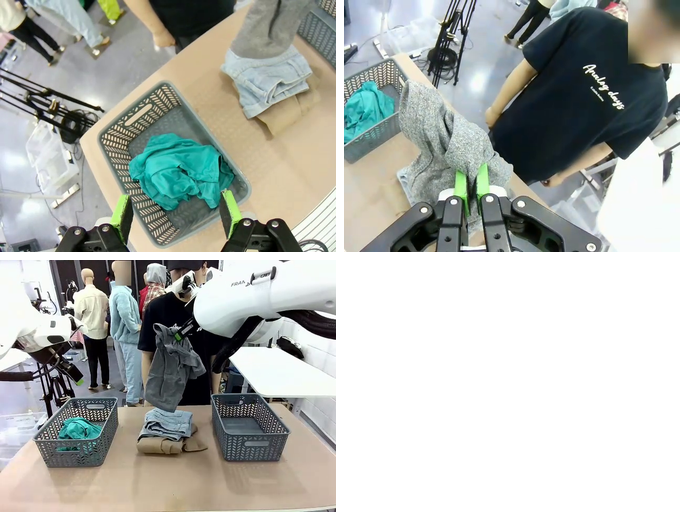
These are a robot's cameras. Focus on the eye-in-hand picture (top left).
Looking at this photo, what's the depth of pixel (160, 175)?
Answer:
It's 0.397 m away.
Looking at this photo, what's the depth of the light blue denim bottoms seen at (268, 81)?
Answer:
It's 0.354 m away.
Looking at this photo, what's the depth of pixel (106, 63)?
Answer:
It's 1.900 m away.
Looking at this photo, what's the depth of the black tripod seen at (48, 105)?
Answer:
It's 1.058 m away.
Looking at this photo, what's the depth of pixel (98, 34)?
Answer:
It's 1.823 m away.
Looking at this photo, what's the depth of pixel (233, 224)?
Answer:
It's 0.092 m away.
